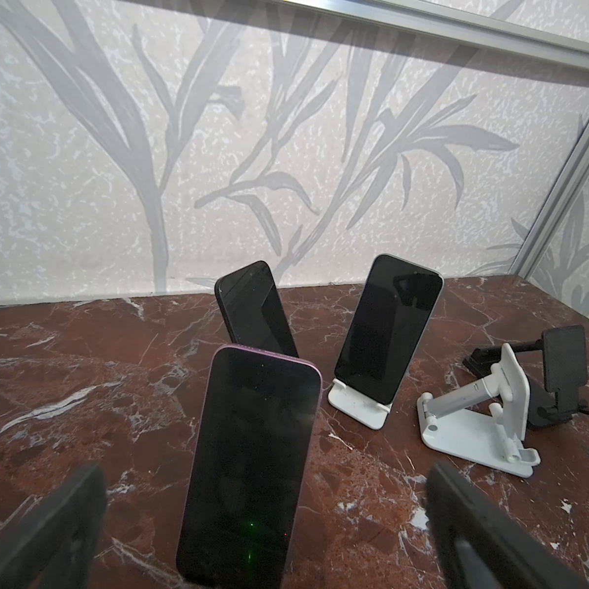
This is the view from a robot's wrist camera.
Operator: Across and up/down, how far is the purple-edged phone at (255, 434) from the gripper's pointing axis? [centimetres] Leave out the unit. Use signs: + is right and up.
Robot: [-0.7, -7.9]
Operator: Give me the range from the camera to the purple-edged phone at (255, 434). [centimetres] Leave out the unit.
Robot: 20.6
